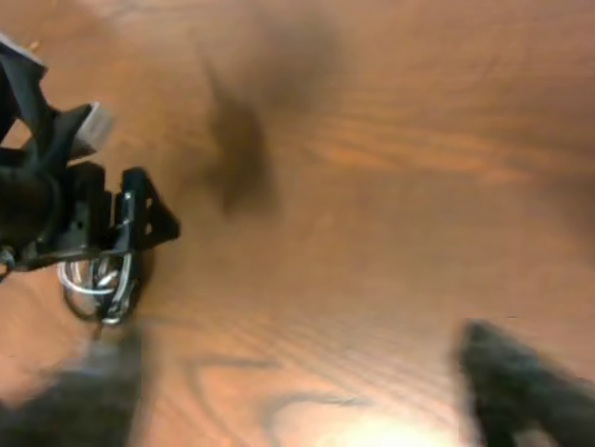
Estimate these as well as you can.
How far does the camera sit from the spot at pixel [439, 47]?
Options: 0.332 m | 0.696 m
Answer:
0.332 m
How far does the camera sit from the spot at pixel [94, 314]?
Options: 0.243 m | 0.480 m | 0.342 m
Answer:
0.480 m
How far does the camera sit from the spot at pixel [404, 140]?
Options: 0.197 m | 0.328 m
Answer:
0.328 m
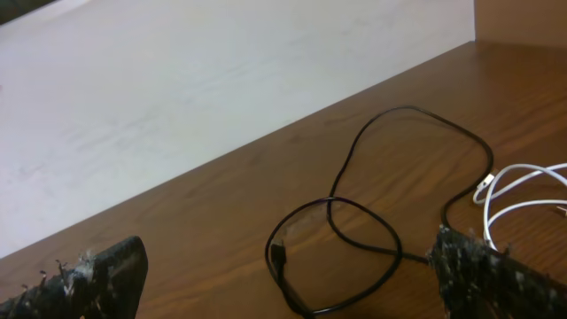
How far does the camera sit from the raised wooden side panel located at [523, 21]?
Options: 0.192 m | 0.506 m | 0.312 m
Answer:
0.506 m
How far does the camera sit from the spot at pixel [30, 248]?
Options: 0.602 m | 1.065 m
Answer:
0.602 m
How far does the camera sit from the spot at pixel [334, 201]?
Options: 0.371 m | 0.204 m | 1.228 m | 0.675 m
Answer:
0.371 m
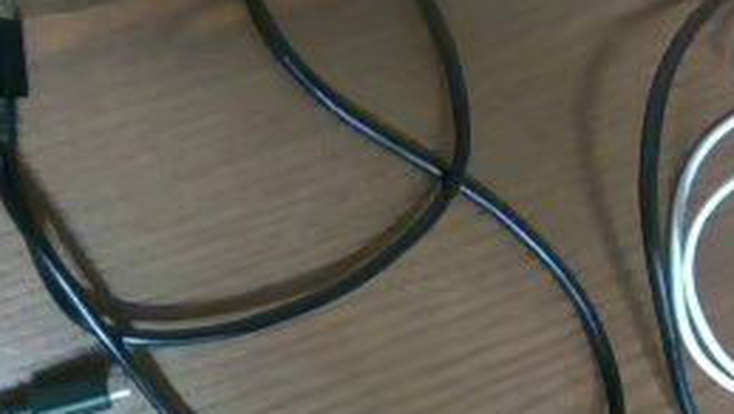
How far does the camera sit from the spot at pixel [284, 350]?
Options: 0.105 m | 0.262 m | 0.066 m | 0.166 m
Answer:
0.262 m
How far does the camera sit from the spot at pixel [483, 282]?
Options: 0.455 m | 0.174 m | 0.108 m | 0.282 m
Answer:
0.282 m
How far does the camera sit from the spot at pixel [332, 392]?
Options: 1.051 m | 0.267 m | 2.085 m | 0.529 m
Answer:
0.267 m
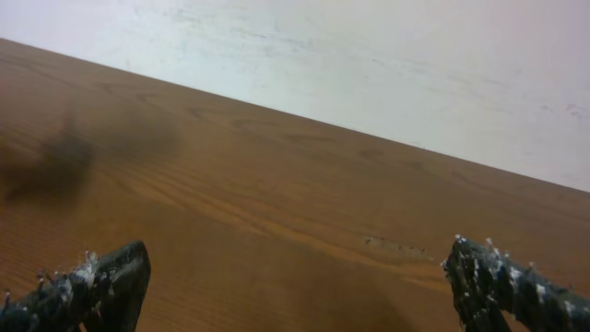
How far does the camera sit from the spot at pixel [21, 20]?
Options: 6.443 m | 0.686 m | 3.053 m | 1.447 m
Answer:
0.686 m
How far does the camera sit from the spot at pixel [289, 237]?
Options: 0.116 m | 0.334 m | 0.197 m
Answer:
0.334 m
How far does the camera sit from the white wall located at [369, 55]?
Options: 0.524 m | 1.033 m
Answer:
0.524 m
